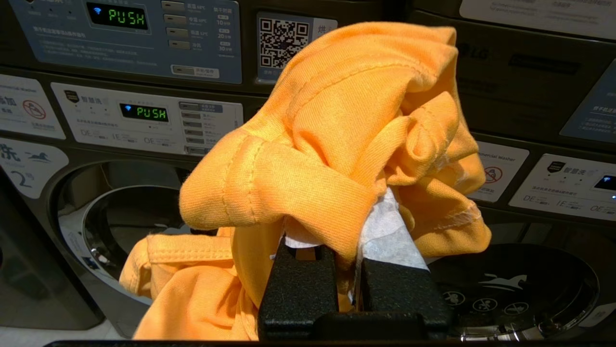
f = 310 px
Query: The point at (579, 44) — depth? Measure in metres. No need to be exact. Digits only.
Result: 0.35
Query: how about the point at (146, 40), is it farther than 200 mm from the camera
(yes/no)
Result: Yes.
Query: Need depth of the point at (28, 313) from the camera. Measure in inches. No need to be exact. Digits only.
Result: 40
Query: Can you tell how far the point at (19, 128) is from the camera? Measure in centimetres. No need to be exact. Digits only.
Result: 52
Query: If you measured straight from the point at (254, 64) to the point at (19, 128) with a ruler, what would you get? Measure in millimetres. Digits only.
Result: 421
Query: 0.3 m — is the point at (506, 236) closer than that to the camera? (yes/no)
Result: No.
